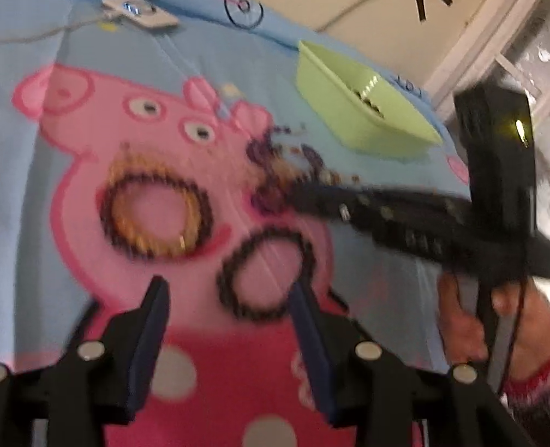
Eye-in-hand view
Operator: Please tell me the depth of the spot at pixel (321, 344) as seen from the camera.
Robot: 0.087 meters
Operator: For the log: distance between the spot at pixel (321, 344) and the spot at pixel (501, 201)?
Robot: 0.132 meters
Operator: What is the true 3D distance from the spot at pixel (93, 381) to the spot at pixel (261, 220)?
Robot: 0.156 meters
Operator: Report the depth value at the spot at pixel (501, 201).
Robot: 0.149 meters
